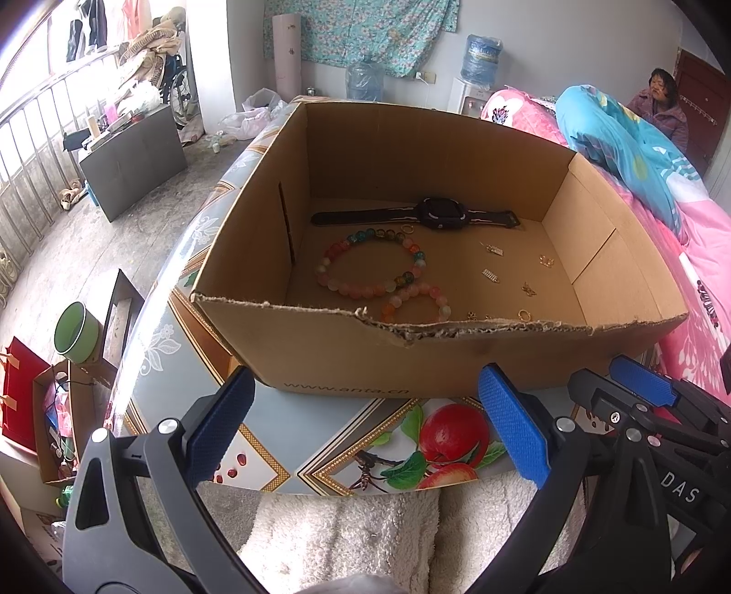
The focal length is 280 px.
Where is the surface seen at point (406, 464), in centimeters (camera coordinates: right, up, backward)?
(2.6, -11.3, -15.6)

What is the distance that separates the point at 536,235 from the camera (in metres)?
0.296

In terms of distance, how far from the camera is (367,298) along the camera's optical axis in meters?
0.225

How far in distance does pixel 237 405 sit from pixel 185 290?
0.592 feet

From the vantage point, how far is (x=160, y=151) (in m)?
1.012

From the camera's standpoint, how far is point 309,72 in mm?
1604

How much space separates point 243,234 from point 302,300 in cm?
10.3

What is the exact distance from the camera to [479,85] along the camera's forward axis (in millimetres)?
1436

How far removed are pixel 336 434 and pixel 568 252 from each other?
302 mm

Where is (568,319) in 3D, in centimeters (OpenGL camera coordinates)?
(20.1, -2.8, -22.9)

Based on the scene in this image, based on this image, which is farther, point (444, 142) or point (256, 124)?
point (256, 124)

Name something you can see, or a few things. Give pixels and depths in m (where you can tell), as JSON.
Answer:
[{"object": "open cardboard box", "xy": [346, 360], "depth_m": 0.120}, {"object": "person", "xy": [658, 105]}, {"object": "fruit-patterned tablecloth", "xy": [438, 438], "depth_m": 0.165}, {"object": "large multicoloured bead bracelet", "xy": [365, 265]}, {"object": "smaller pink bead bracelet", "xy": [418, 303]}, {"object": "black watch", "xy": [438, 213], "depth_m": 0.276}]

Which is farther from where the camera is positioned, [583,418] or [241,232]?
[583,418]

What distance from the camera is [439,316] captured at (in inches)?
8.68

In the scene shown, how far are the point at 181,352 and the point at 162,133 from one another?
4.738ft

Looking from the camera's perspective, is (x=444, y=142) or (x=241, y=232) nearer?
(x=241, y=232)

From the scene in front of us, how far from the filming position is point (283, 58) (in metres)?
1.350

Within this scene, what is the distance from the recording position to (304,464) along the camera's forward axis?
15.2 centimetres
